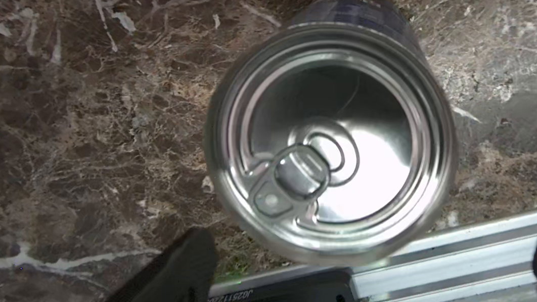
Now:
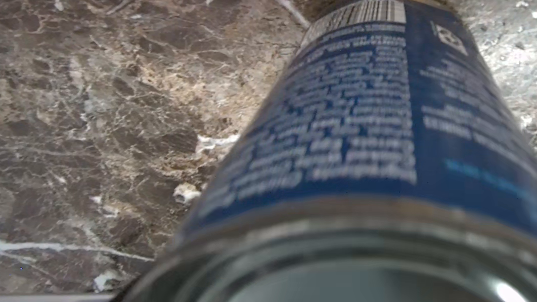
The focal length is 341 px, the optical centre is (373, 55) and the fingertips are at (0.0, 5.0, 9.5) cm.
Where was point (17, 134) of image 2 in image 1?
[81, 156]
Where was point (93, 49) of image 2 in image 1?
[138, 76]
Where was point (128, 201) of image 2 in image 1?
[167, 200]
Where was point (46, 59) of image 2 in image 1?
[104, 90]
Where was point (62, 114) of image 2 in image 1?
[116, 132]
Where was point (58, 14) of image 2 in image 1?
[114, 54]
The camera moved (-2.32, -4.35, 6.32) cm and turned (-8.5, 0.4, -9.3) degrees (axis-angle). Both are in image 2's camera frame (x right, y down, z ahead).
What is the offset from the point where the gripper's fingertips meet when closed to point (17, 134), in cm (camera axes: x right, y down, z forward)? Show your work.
In image 1: (81, 156)
Lens distortion: small
Corrected for the turn = (81, 156) rotated by (8.5, -0.4, 9.3) degrees = (75, 56)
Shift in y = 56 - 134 = -78 px
Pixels from centre = 56 - 55 = 1 px
Depth = (focal length × move down - pixels from centre × move ahead) / shift = (341 × (-4.35) - 1 × 6.32) / (-78) = (-1483.35 - 6.32) / (-78) = -1489.67 / (-78) = 19.1 cm
Right of the camera ≈ -20.0 cm
Down from the camera ≈ 4.2 cm
Offset = (right, down, depth) - fingertips = (-20.0, 4.2, 19.1) - (0.0, 5.0, 9.5) = (-20.0, -0.8, 9.6) cm
Would closing now pinch that exact spot? no
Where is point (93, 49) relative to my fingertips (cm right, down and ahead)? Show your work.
In image 1: (138, 76)
Lens distortion: small
Corrected for the turn = (138, 76) rotated by (8.5, -0.4, 9.3) degrees = (136, -14)
Shift in y = -14 - 49 = -63 px
Pixels from centre = -14 - 55 = -69 px
Depth = (focal length × move down - pixels from centre × move ahead) / shift = (341 × (-4.35) - (-69) × 6.32) / (-63) = (-1483.35 - (-436.08)) / (-63) = -1047.27 / (-63) = 16.6 cm
Right of the camera = (x - centre x) × depth / focal length = (93 - 373) × 16.6 / 341 = -13.6 cm
Down from the camera = (y - centre y) × depth / focal length = (49 - 55) × 16.6 / 341 = -0.3 cm
Offset = (right, down, depth) - fingertips = (-13.6, -0.3, 16.6) - (0.0, 5.0, 9.5) = (-13.6, -5.3, 7.1) cm
Would closing now pinch that exact spot? no
